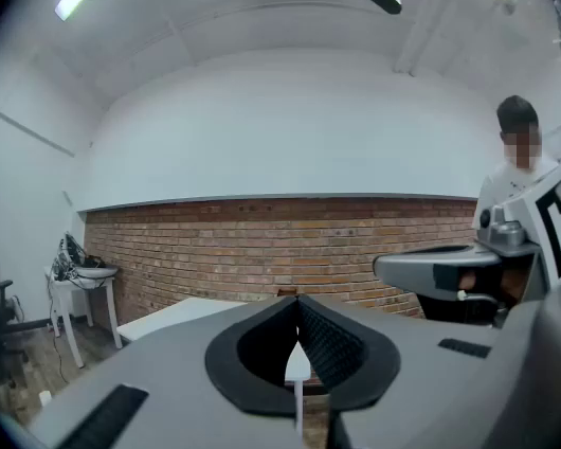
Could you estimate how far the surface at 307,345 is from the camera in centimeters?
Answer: 9.3 cm
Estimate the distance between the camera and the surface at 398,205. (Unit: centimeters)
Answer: 93.9 cm
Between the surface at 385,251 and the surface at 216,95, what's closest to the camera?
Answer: The surface at 385,251
